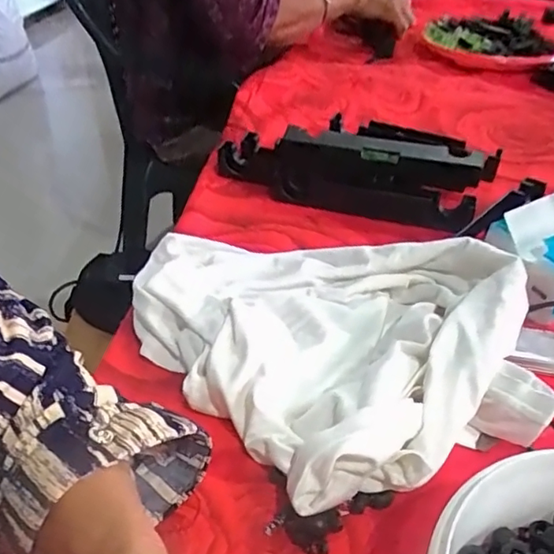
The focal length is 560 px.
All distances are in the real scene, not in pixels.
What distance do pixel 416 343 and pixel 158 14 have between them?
2.291 ft

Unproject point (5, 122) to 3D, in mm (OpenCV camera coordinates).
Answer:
(-919, -491, 2130)

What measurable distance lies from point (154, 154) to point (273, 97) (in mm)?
343

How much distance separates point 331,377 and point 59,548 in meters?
0.193

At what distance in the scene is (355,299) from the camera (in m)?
0.439

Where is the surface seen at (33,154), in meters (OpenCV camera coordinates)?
(-0.842, -0.395, 2.149)

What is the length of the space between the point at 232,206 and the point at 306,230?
80 millimetres

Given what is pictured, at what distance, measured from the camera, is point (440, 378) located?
34.5 centimetres

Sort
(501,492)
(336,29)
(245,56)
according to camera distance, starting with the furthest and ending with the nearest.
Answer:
(336,29)
(245,56)
(501,492)

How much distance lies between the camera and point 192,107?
92.0 cm

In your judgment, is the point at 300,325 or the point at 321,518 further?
the point at 300,325

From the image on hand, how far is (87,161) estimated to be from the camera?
2207 millimetres

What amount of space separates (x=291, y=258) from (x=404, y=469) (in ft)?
0.714

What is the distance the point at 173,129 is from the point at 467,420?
2.431 feet

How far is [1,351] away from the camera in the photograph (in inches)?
11.48

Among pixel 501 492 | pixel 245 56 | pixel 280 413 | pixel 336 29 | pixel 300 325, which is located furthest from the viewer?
pixel 336 29

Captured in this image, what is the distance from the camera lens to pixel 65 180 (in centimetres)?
217.9

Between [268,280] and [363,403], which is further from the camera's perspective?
[268,280]

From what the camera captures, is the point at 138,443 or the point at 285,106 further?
the point at 285,106

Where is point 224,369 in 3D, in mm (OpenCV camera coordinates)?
(-32, 60, 349)

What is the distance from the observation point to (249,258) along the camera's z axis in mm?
474

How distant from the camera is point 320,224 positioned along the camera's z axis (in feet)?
1.870

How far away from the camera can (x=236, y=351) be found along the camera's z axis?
14.19 inches
